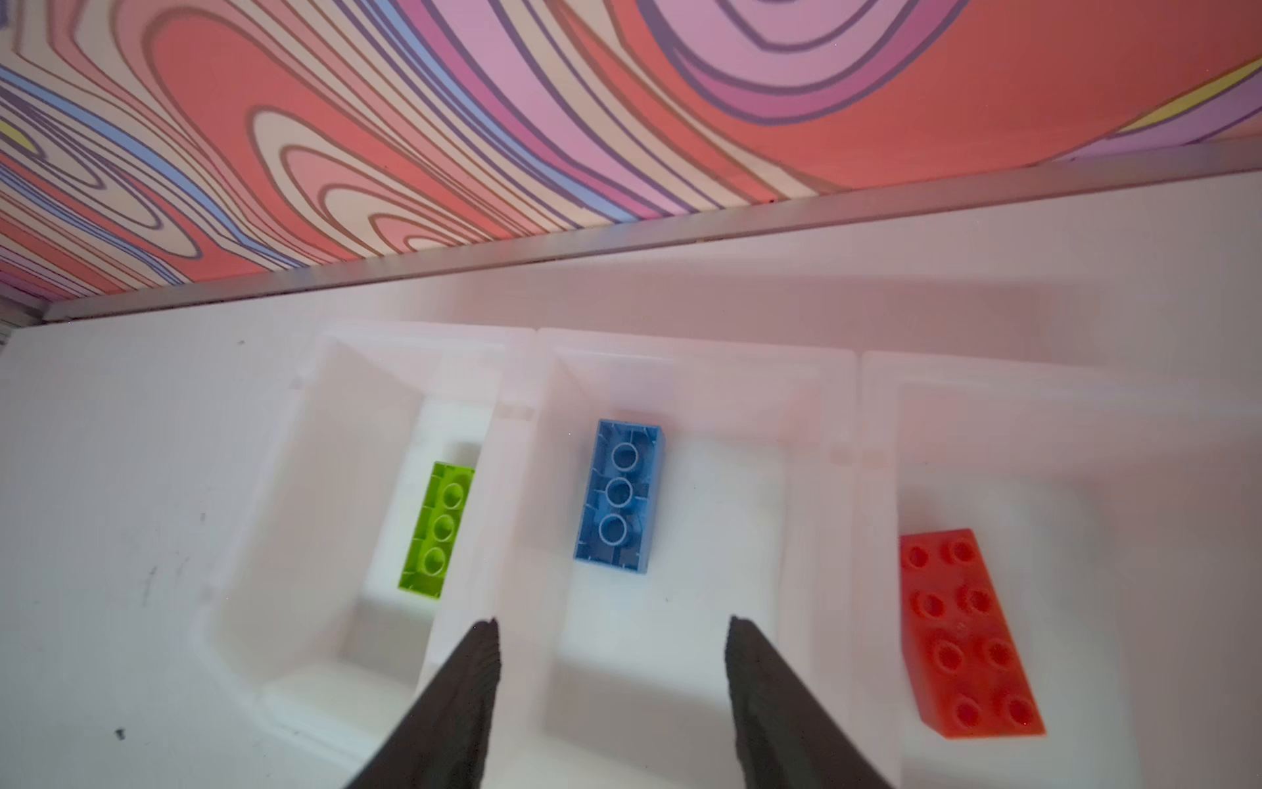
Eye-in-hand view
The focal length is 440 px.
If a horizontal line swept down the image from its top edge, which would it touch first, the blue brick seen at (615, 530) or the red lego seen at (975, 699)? The blue brick
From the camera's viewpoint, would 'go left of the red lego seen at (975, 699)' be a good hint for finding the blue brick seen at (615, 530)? Yes
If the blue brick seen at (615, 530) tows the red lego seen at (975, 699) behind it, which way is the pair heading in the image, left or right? Left
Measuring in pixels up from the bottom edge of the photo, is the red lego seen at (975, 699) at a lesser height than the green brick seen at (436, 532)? Yes
